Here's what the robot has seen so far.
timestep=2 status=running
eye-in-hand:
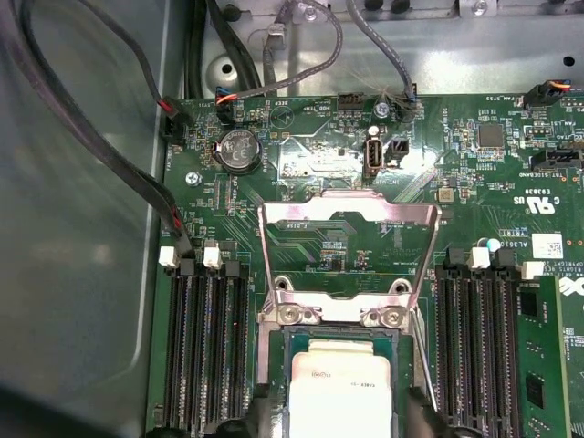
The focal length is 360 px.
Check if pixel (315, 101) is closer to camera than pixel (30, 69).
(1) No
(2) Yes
1
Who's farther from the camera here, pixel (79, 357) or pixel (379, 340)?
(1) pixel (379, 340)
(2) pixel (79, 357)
1
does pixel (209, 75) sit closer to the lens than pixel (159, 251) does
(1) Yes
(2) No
2
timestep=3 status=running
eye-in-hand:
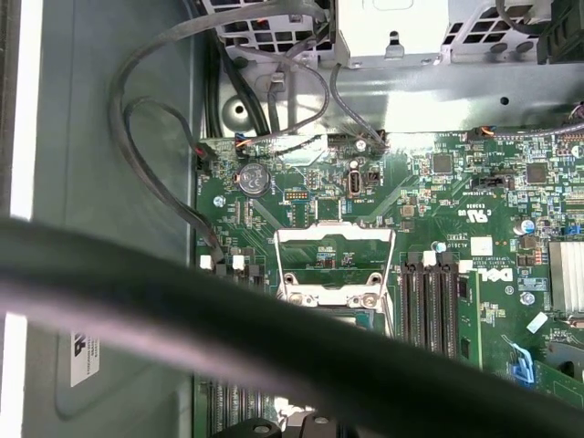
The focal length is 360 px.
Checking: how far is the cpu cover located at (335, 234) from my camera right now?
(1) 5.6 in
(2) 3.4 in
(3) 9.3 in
3
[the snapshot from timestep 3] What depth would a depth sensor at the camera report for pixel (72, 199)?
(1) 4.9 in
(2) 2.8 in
1
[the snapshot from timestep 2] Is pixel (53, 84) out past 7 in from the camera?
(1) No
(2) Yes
1
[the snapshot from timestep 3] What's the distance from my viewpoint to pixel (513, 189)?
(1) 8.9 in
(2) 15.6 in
1
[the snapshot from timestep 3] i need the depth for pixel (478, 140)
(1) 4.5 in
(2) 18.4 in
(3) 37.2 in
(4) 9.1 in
4
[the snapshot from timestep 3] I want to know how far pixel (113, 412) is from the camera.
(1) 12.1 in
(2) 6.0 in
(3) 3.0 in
2
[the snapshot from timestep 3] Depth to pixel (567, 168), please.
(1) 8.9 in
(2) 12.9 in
1
